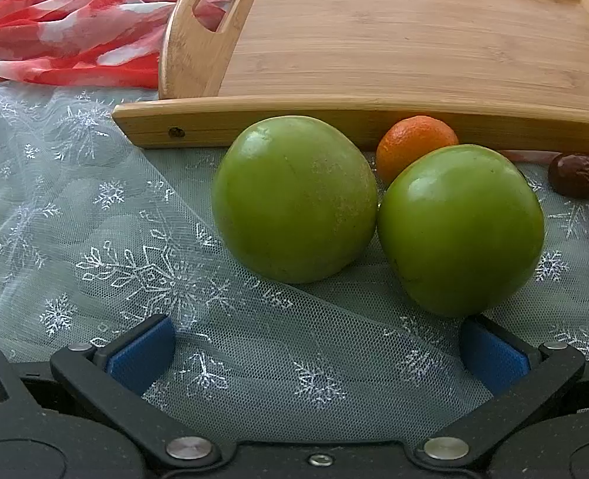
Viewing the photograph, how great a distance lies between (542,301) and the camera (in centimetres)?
14.4

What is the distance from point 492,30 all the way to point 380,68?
4.13 inches

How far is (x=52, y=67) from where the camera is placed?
27.5 cm

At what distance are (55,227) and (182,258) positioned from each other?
0.228 ft

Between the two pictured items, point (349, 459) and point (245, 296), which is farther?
point (245, 296)

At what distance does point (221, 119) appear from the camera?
0.188 meters

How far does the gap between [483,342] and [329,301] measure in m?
0.055

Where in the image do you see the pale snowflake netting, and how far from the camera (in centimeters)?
[29,221], 18.4 centimeters

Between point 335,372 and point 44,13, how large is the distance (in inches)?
15.48

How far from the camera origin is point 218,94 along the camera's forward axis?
222mm

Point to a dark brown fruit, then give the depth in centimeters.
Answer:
(575, 175), 16.4 centimeters

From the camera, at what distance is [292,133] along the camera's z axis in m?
0.136

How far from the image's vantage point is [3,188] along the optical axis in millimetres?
202

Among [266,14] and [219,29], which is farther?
[266,14]

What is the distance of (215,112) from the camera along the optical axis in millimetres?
185

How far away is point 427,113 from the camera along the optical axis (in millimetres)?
176

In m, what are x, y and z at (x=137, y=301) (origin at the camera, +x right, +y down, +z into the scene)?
(-0.059, 0.023, 0.155)

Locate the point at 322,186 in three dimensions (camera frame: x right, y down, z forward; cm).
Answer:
(0.8, -1.6, 13.0)

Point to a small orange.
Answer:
[414, 144]

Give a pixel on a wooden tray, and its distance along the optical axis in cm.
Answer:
(417, 39), 24.9 cm
